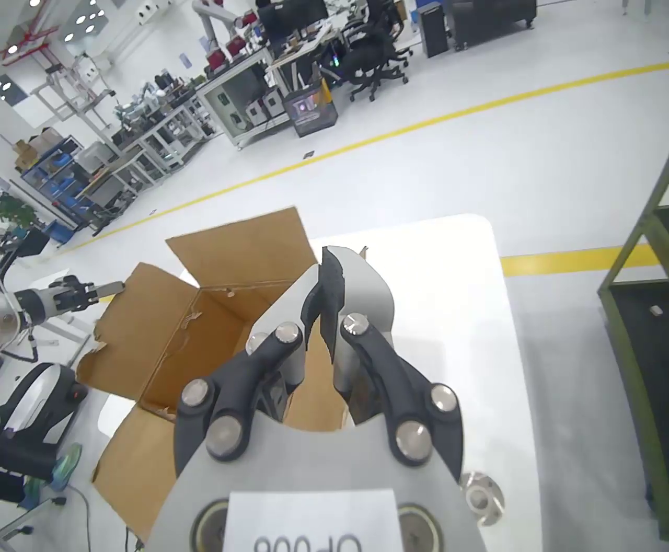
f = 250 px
If I'm looking through this camera, how far away is pixel (157, 195), in meters?
Answer: 4.10
Which object lies further away from the lens, pixel (169, 13) or pixel (542, 159)?
Answer: pixel (169, 13)
Which has the lower depth value, pixel (562, 470) or pixel (54, 245)?
Answer: pixel (562, 470)
Depth estimate for pixel (546, 204), please. Report lengths in meters.
Answer: 1.12
Guess how far pixel (472, 335) is from the lens. Report lengths in meters.
Answer: 0.39
